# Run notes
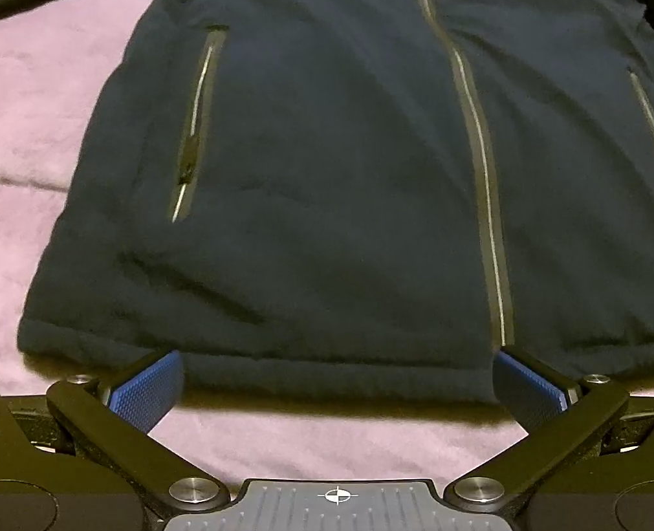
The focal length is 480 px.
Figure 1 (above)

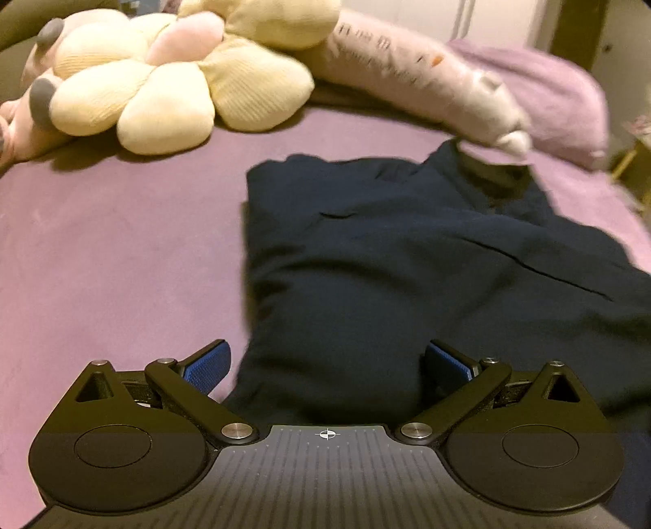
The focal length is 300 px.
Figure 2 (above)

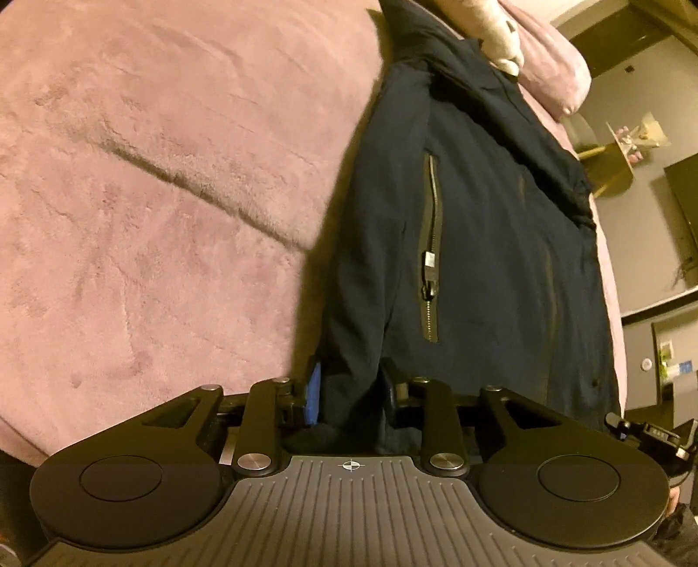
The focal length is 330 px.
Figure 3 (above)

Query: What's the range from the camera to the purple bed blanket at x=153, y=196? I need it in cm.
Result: 13.9 cm.
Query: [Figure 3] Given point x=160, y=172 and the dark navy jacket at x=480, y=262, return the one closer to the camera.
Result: Point x=160, y=172.
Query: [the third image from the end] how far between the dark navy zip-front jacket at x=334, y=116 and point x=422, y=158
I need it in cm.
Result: 6.0 cm.
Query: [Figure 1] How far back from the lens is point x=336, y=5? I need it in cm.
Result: 34.2 cm.
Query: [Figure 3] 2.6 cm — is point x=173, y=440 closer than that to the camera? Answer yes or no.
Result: No.
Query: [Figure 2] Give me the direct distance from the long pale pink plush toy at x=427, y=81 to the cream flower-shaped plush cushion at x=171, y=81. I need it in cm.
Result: 40.6 cm.
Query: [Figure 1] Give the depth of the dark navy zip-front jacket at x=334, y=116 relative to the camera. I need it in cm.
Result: 28.8 cm.
